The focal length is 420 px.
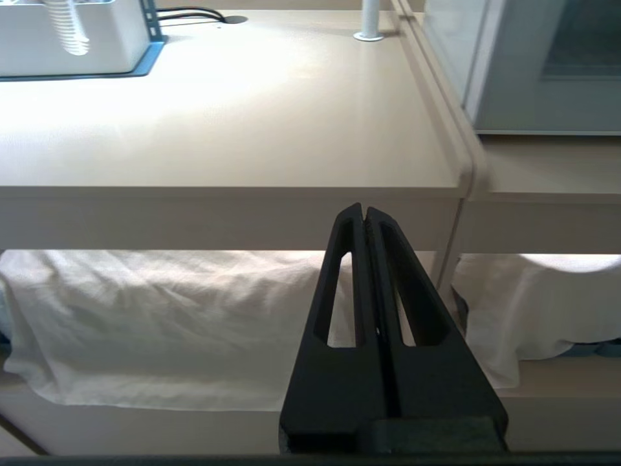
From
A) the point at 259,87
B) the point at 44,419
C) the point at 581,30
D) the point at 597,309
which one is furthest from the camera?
the point at 44,419

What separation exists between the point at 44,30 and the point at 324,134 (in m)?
0.45

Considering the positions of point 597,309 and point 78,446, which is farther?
point 78,446

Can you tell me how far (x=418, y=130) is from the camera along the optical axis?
530 millimetres

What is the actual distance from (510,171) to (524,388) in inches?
20.65

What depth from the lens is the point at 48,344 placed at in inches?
31.95

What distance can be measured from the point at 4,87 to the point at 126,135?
0.28m

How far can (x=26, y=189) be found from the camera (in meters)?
0.46

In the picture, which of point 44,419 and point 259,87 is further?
point 44,419

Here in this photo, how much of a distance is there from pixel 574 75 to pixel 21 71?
0.77 m

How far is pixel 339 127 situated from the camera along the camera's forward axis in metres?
0.54

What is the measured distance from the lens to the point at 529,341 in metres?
0.78

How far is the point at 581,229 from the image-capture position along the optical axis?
0.47m

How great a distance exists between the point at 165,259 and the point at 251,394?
0.30m

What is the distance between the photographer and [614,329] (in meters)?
0.76

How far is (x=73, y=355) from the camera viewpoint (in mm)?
818

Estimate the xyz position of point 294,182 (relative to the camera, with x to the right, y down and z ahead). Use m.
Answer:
(-0.017, -0.054, 0.450)

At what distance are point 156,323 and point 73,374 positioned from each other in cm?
20.1

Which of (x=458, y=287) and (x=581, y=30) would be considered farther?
(x=458, y=287)

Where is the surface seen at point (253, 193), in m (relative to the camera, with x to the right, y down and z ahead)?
(-0.060, -0.042, 0.451)

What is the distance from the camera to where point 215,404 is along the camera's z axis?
0.79 m

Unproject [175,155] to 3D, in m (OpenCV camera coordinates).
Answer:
(-0.156, -0.089, 0.495)

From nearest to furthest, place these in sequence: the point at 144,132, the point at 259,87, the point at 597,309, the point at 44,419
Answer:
1. the point at 144,132
2. the point at 259,87
3. the point at 597,309
4. the point at 44,419
